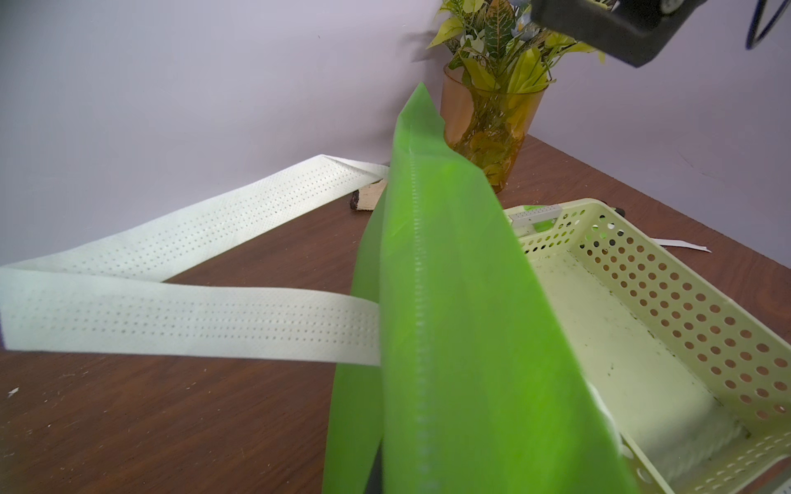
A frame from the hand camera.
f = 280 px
- L/R of the pale green perforated basket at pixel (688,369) w.r.t. gripper: right
- end effector to the pale green perforated basket axial: 169 mm
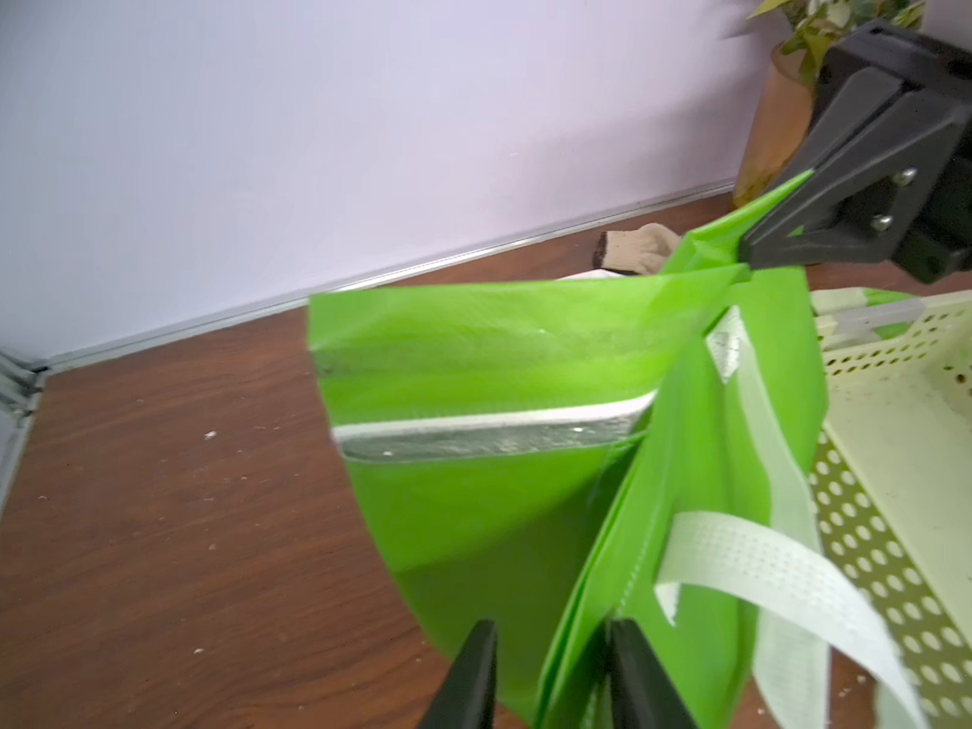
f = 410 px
- L/R of the pale green perforated basket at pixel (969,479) w.r.t. gripper: right
- end effector to the pale green perforated basket axial: 203 mm
